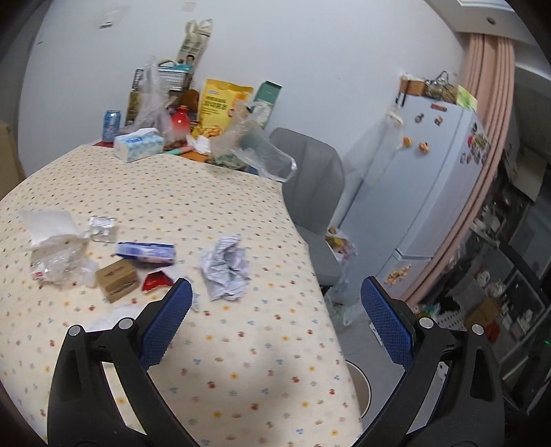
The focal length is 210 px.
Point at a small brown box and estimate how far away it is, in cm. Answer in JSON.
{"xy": [116, 280], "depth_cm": 17.0}
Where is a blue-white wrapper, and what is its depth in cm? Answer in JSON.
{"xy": [146, 252], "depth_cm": 20.4}
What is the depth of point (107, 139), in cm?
51.5
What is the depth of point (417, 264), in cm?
105.1
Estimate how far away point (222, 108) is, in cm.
72.5
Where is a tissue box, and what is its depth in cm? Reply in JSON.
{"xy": [137, 144], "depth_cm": 45.4}
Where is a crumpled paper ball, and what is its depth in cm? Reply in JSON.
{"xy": [226, 268], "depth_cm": 24.0}
